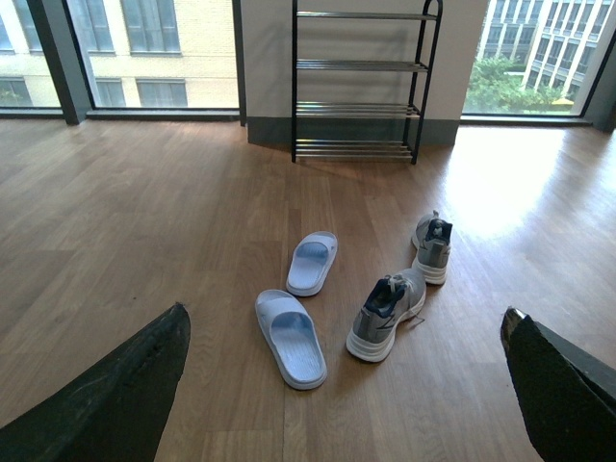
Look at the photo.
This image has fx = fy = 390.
**Question:** So how far away from us is the surface at column 504, row 290 in this picture?
**Answer:** About 87.5 centimetres.

**Question:** Tell me the distance from the viewpoint to the surface at column 414, row 435.
**Answer:** About 59.6 centimetres.

**Question:** Is the separation between the surface at column 558, row 387 and the camera under 10 centimetres? (yes/no)
**Answer:** Yes.

**Question:** camera to the surface at column 591, row 269 distance pls
**Answer:** About 94.0 centimetres.

**Question:** Please compare the surface at column 320, row 170 and the surface at column 378, row 295 and say which is nearer to the camera.
**Answer:** The surface at column 378, row 295.

**Question:** Tell me the distance from the viewpoint to the surface at column 89, row 165.
**Answer:** About 149.0 centimetres.

